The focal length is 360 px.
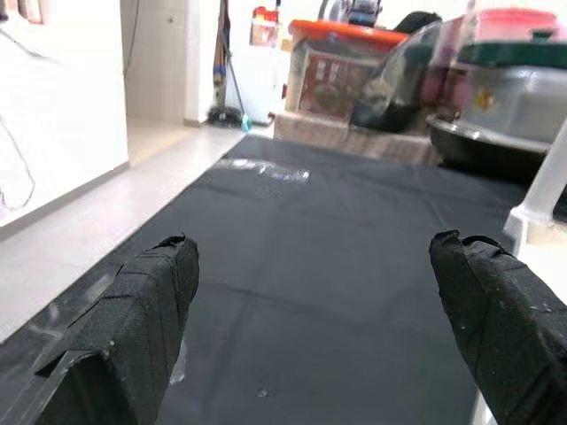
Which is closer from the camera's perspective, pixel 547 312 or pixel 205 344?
pixel 547 312

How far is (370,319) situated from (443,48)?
0.99 meters

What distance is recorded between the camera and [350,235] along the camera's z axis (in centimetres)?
44.9

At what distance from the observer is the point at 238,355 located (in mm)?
261

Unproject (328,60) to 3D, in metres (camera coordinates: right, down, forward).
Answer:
(0.129, -0.435, 1.049)

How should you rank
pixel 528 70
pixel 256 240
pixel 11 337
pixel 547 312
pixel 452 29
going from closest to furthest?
pixel 547 312 → pixel 11 337 → pixel 256 240 → pixel 528 70 → pixel 452 29

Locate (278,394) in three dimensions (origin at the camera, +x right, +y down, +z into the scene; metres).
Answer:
(-0.004, 0.124, 0.237)

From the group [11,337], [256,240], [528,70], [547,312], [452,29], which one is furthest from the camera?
[452,29]

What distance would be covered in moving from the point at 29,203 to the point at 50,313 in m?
1.53

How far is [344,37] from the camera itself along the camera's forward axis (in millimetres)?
1021

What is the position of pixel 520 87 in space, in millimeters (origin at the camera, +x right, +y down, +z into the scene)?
(461, -238, 696)

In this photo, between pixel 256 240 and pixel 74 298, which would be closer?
pixel 74 298

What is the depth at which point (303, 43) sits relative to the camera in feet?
3.44

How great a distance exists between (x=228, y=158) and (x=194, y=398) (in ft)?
1.55

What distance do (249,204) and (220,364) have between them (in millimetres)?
260

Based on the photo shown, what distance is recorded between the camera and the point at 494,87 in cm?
78.0

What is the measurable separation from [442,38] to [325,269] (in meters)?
0.94

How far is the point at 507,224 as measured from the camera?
20.35 inches

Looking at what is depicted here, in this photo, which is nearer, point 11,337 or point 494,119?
point 11,337

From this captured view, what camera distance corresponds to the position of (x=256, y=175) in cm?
58.4

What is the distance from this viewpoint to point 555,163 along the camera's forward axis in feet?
1.46

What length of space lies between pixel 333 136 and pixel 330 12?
0.39 meters

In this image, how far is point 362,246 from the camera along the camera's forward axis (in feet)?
1.41
